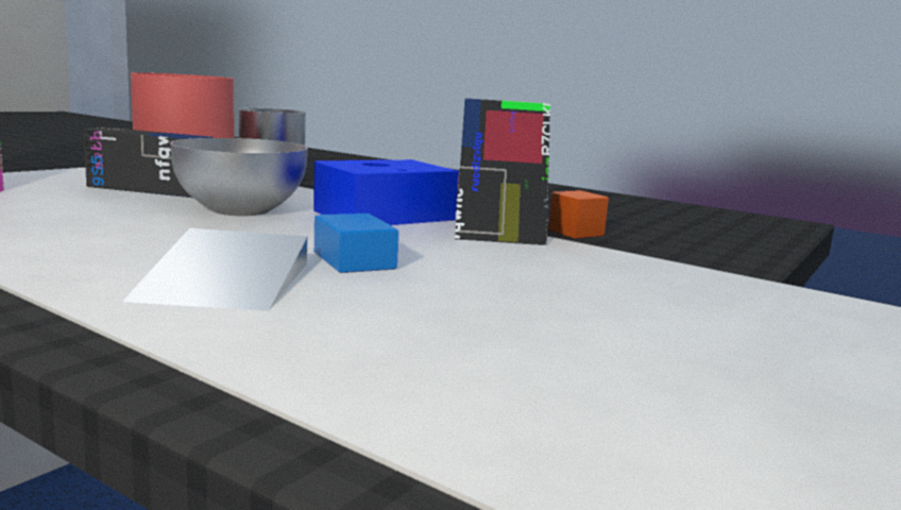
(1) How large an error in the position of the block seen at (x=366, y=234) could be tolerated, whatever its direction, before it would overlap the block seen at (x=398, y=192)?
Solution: 6.0 cm
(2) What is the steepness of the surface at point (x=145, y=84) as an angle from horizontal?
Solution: 90 degrees
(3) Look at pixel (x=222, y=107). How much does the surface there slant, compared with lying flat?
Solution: 90 degrees
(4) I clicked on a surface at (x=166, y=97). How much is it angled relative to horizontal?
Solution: 90 degrees
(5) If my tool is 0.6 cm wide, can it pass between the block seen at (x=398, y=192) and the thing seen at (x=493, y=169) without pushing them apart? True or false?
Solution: false
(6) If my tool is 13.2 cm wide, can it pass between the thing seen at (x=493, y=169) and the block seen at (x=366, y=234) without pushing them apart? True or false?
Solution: false
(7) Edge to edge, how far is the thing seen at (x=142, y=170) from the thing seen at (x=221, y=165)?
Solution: 0.9 cm
